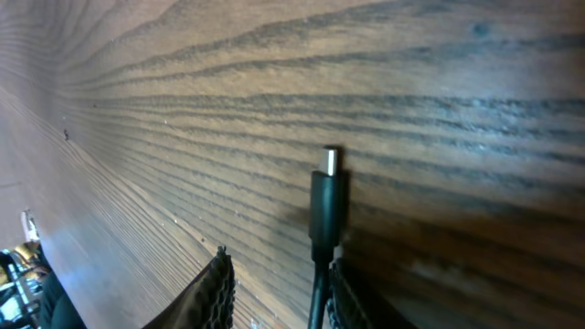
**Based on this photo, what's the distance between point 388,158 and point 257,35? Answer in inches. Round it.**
Around 2 in.

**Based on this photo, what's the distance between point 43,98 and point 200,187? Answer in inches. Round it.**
Around 10 in.

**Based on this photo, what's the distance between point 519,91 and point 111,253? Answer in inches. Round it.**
Around 13 in.

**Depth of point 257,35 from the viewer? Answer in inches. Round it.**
Around 4 in.

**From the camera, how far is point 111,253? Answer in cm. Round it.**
28 cm or so.

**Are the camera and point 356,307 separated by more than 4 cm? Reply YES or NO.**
YES.

